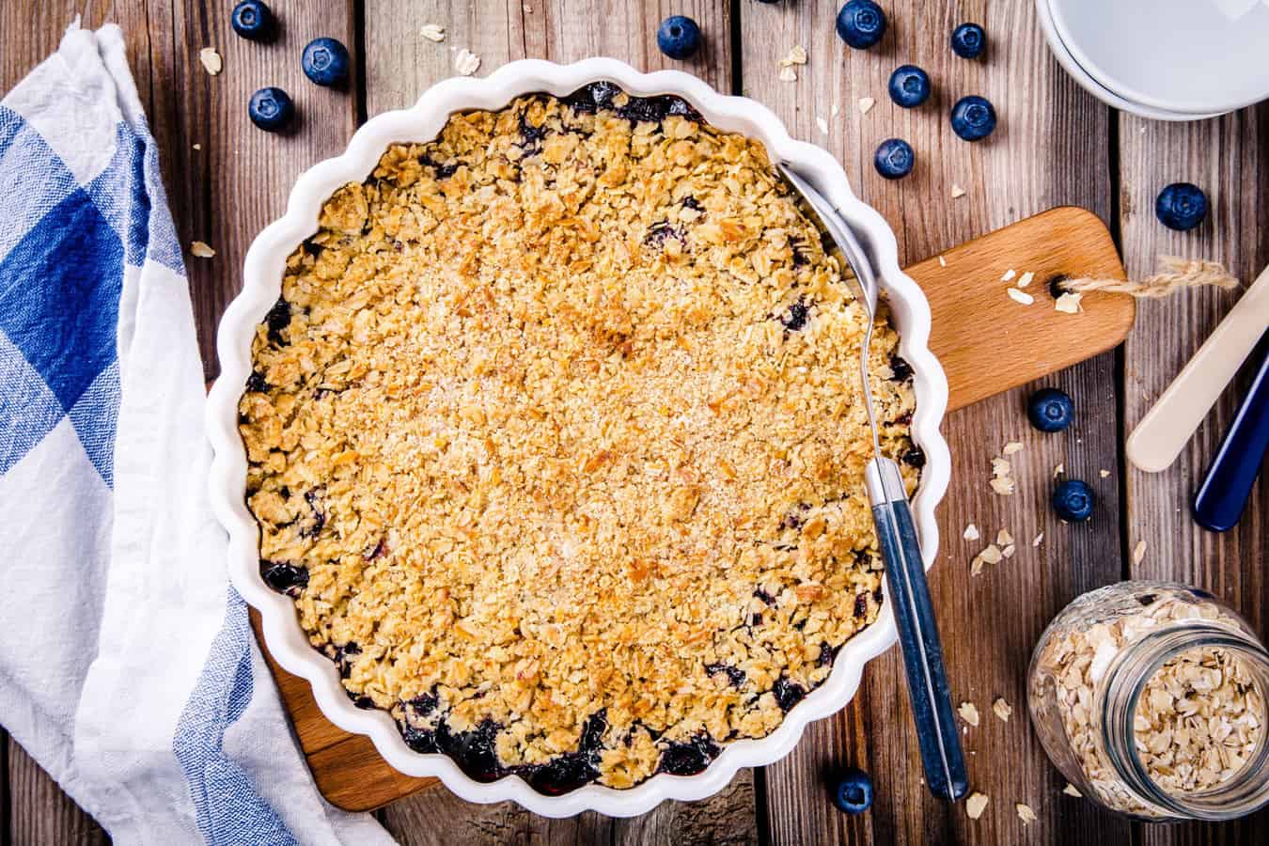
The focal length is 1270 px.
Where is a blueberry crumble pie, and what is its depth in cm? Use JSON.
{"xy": [570, 443], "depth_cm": 44.3}
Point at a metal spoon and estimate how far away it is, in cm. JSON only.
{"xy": [899, 549], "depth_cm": 42.3}
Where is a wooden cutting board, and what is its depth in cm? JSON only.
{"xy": [968, 359], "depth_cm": 48.4}
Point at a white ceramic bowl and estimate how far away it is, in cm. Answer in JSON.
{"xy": [268, 292], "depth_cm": 43.7}
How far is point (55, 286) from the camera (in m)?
0.486
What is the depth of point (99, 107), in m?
0.493
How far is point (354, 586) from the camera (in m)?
0.442
